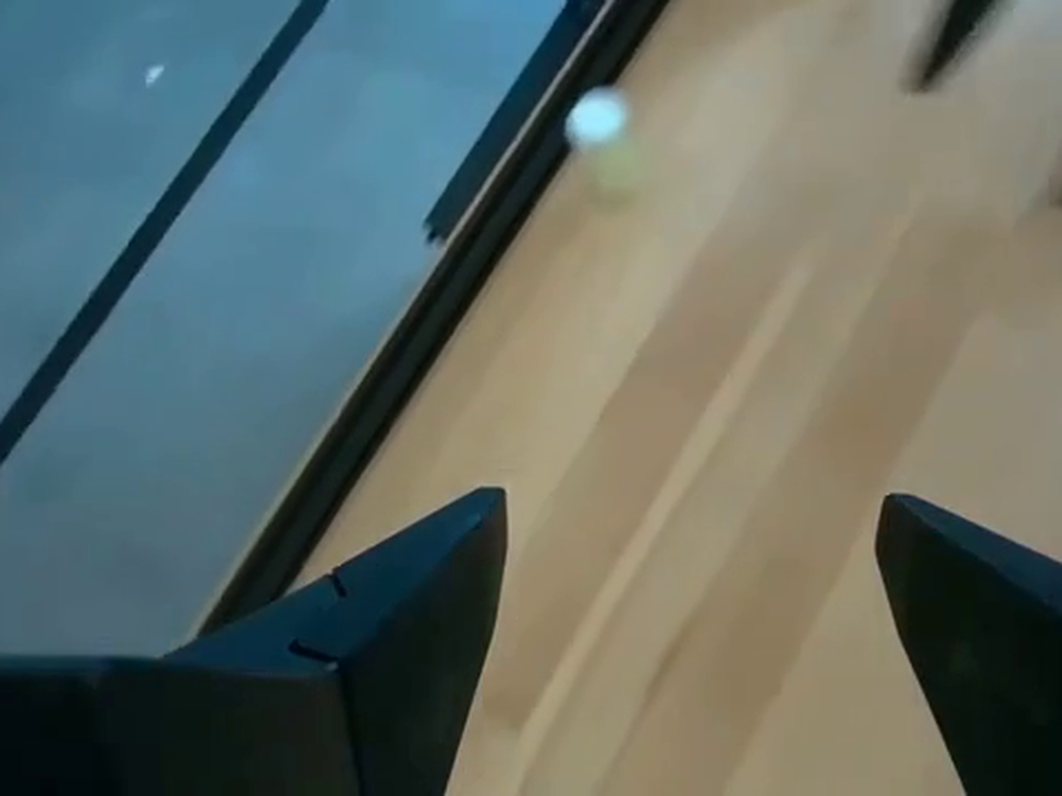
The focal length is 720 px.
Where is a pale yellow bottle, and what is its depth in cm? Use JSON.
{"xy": [596, 122], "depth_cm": 35.6}
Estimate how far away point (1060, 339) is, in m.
0.349
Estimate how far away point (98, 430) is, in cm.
140.7
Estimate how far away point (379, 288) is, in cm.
137.9
